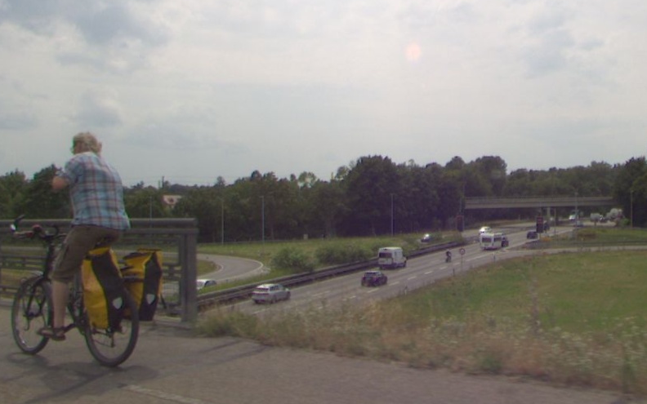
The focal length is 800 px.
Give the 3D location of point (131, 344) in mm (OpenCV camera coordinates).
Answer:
(-1479, 1079, 6625)

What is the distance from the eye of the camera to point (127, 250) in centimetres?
700

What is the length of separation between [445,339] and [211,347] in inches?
88.2

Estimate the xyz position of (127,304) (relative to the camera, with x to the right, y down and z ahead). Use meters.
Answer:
(-1.48, 0.76, 6.46)

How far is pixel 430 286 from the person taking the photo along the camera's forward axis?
78.8 m

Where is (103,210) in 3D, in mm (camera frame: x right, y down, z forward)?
(-1755, 67, 6845)

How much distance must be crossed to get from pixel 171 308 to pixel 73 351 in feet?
4.60

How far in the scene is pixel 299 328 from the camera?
25.3 feet

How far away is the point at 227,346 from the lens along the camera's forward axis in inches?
298

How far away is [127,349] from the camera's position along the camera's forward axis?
7372mm

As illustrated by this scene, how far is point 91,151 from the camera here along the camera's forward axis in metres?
7.12

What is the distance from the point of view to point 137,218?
6923 millimetres

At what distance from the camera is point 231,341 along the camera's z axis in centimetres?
777

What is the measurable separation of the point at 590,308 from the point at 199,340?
62.8 m

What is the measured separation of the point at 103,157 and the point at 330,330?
2.65 m

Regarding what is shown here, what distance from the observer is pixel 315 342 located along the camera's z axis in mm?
7409
